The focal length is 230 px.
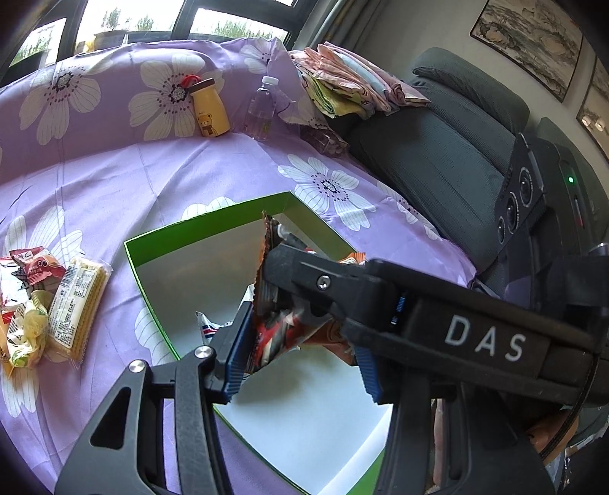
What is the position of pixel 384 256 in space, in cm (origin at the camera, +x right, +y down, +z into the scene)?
(14.6, 1.4, 41.6)

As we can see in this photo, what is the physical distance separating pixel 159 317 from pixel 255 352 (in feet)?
0.493

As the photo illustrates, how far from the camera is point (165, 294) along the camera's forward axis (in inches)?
8.08

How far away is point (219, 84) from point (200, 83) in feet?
0.245

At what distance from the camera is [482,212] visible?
570 mm

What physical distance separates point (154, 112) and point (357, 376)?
606mm

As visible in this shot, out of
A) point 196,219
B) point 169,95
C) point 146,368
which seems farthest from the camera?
point 169,95

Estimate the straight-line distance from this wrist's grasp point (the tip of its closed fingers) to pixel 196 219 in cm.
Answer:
14.0

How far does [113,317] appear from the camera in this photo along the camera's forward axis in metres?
0.164

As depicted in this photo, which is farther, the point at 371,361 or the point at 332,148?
the point at 332,148

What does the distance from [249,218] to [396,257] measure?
299mm

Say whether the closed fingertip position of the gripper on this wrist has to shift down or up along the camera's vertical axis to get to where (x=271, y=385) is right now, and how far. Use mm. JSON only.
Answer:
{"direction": "down", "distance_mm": 92}

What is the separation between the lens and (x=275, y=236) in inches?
4.46

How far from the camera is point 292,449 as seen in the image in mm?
151

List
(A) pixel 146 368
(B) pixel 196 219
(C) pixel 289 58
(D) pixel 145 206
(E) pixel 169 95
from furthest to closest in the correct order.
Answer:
(C) pixel 289 58, (E) pixel 169 95, (D) pixel 145 206, (B) pixel 196 219, (A) pixel 146 368

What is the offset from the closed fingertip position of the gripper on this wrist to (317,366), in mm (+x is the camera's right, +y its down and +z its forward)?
(13, 86, 90)

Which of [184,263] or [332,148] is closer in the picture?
[184,263]

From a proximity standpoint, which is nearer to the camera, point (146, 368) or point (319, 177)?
point (146, 368)

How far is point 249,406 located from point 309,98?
72.3cm

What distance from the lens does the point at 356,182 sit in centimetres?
57.9

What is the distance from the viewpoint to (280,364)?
0.207 m

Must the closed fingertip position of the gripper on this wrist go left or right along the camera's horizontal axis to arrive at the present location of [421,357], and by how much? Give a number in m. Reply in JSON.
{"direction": "right", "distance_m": 0.026}

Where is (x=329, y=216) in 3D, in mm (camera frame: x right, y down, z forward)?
(44, -59, 418)

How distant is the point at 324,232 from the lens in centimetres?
27.1

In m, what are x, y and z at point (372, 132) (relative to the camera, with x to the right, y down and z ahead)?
(0.239, -0.418, 0.740)

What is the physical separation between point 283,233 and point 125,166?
1.210 ft

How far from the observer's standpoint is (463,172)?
1.988 ft
